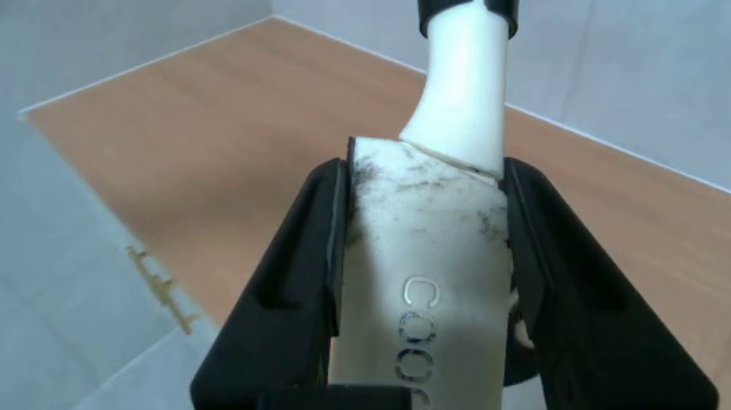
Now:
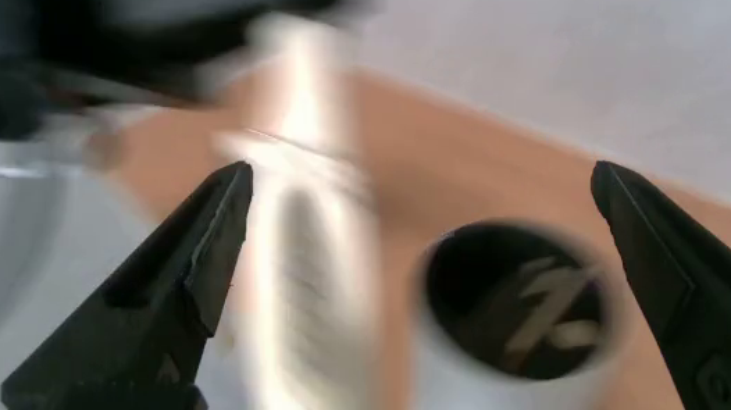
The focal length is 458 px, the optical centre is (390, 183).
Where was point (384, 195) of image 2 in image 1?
hidden
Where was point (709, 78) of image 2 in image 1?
[729, 50]
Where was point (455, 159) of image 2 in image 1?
hidden
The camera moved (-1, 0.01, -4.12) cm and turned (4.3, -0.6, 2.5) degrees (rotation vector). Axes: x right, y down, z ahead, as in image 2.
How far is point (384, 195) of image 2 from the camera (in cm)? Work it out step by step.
Match in image 1: hidden, so can't triangulate
Depth by eye ≈ 75.8 cm
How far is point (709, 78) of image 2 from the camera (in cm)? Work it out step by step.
Match in image 1: (729, 50)
Lens distortion: small
Without the rotation = (729, 50) rotated by (-4.3, 0.6, -2.5) degrees = (724, 71)
Shift in x = 724 - 709 = 15 px
Pixels from centre = 724 - 390 = 334 px
Depth = (focal length · move right - pixels from centre · move ahead) / shift = (458 · (-1) - 334 · (-4.12)) / 15 = (-458 - (-1376.08)) / 15 = 918.08 / 15 = 61.2 cm
